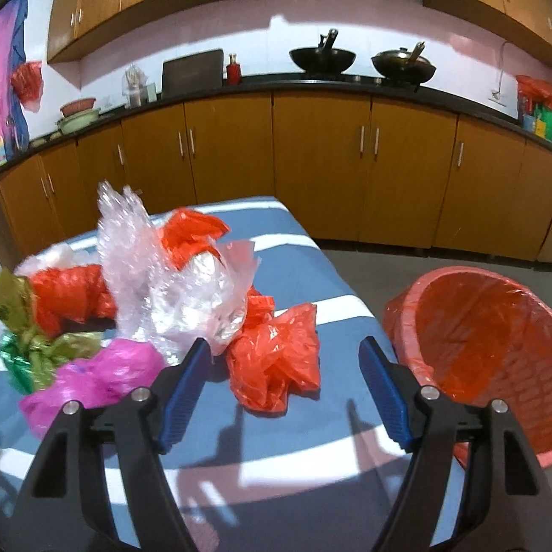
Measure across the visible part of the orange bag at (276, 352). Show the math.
Real size: about 6.2 cm
Edge pixels: (226, 354), (318, 352)
Size in the image = sqrt((318 - 226)^2 + (354 - 352)^2) = 92 px
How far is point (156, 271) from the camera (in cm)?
19.7
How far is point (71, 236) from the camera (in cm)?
109.9
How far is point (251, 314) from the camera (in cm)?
18.7
